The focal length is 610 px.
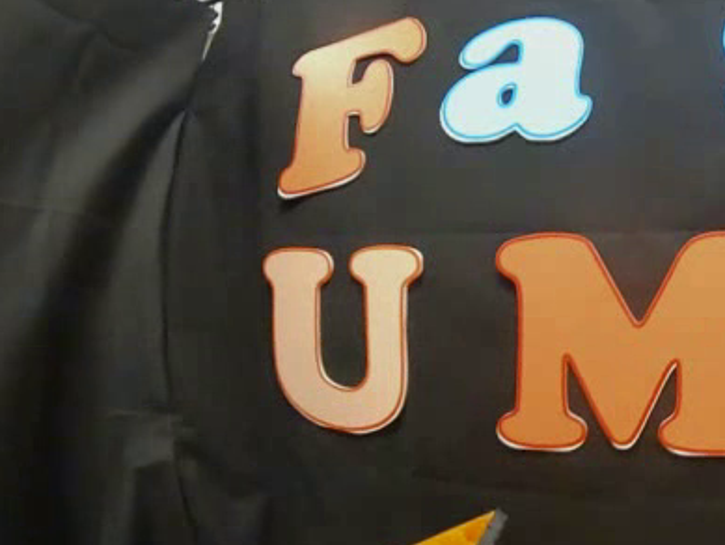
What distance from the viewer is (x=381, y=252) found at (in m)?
0.908

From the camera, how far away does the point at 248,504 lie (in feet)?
3.419

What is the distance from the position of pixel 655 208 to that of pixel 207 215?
789 mm

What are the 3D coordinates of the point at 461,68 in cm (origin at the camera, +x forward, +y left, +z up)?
(89.5, -13.0, 35.7)

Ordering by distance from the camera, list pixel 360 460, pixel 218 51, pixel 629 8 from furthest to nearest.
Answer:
pixel 218 51 > pixel 360 460 > pixel 629 8

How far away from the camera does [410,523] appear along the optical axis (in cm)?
83.1

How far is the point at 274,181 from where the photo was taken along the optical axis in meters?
1.074

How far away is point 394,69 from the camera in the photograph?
971mm

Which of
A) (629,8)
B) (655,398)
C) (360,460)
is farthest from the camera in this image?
(360,460)

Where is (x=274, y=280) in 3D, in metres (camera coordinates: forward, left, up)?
(1.031, 0.151, -0.015)

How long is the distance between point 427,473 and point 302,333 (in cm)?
31.4

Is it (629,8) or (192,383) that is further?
(192,383)

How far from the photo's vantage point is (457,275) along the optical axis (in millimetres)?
832

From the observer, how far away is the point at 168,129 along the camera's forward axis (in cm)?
121.7

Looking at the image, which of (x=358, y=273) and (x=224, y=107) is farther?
(x=224, y=107)

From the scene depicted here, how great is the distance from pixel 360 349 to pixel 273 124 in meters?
0.500

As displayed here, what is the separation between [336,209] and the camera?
0.982 m

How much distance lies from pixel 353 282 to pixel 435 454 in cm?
30.8

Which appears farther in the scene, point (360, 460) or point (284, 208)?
point (284, 208)

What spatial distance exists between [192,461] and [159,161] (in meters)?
0.636

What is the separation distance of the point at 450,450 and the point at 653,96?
0.616 metres

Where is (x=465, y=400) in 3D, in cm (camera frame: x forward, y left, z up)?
(80.0, -13.0, -19.4)

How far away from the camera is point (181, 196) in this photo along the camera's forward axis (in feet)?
3.867
